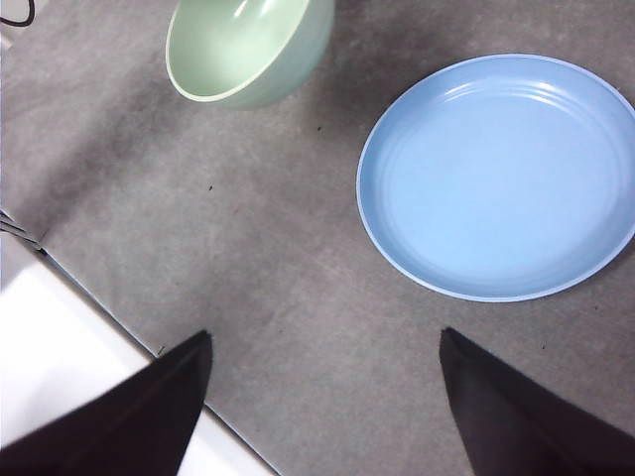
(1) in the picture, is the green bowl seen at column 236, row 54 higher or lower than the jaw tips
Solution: higher
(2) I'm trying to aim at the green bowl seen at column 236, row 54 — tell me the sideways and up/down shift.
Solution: left by 0.075 m, then up by 0.079 m
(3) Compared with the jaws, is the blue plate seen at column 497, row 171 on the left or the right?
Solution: right
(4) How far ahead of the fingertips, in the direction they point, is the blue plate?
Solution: approx. 0.240 m
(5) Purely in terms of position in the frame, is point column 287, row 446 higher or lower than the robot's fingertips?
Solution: lower
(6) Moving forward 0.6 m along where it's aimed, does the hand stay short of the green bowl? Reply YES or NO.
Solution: NO
